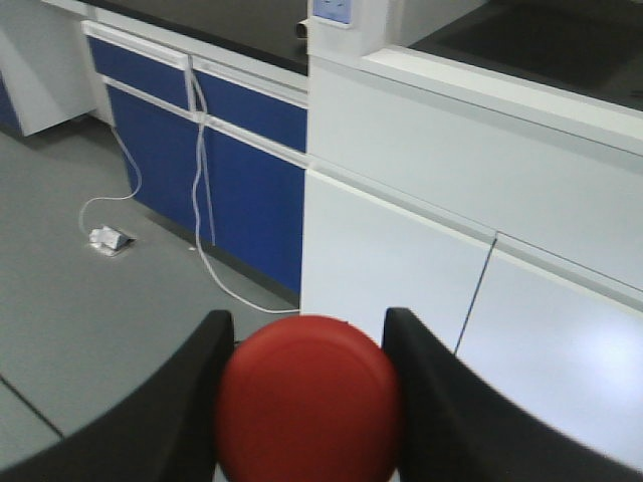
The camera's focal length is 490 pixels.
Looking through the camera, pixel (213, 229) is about 148 cm away.
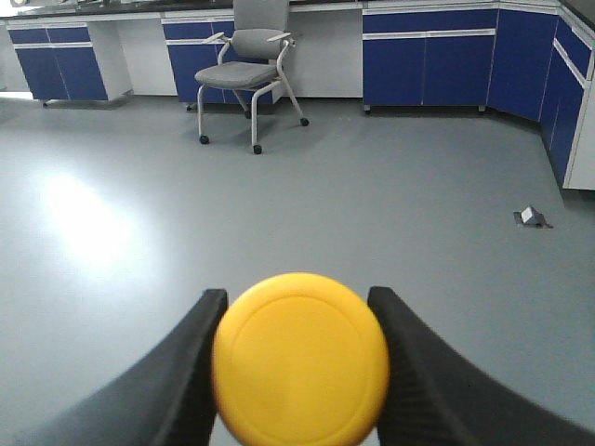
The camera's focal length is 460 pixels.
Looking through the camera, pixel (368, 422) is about 9 cm away.
